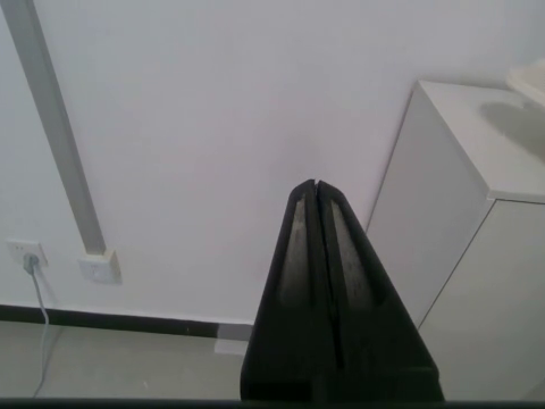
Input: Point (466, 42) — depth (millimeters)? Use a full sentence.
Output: In this image, the depth of point (466, 42) is roughly 469 millimeters.
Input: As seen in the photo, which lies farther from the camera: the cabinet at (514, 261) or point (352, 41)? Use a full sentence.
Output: Checking the cabinet at (514, 261) against point (352, 41), the farther from the camera turns out to be point (352, 41).
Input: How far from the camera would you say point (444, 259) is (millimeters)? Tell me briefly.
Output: From the lens, point (444, 259) is about 378 millimeters away.
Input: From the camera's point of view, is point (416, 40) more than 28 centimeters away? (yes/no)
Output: Yes
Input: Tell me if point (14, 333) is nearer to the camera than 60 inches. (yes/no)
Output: Yes
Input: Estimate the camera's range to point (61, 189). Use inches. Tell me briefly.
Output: The camera is separated from point (61, 189) by 25.7 inches.
